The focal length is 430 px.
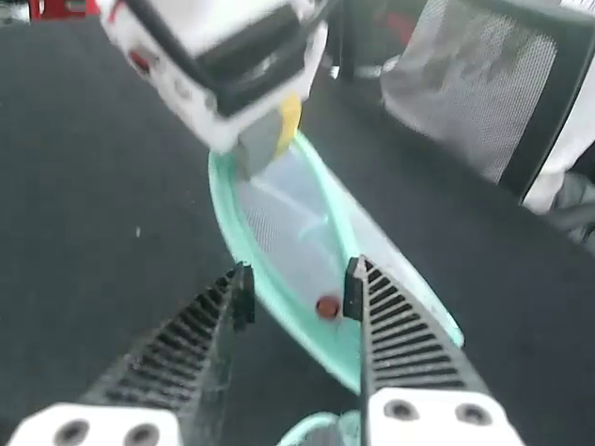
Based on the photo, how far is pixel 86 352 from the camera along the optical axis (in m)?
0.248

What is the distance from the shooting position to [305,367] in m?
0.274

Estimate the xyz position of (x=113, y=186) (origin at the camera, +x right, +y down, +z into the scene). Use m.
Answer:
(-0.152, -0.030, 0.350)

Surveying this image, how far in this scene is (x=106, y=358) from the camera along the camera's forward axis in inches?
9.82

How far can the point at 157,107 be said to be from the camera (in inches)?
17.85

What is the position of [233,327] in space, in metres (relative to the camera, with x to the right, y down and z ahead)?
(-0.017, 0.028, 0.115)

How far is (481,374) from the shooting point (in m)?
0.303

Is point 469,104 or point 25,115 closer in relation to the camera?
point 25,115

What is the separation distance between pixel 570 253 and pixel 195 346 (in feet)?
1.456

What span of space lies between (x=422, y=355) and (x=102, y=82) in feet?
1.574

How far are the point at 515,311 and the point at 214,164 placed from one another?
295mm

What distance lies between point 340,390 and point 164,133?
29.3 centimetres

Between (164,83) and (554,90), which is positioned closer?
(164,83)

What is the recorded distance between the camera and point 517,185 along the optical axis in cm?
56.1

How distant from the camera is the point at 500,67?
1.745ft

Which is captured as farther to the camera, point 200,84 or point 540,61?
point 540,61

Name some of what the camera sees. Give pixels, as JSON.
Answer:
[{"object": "mesh chair", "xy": [483, 82]}]

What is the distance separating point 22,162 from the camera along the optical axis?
0.346 m
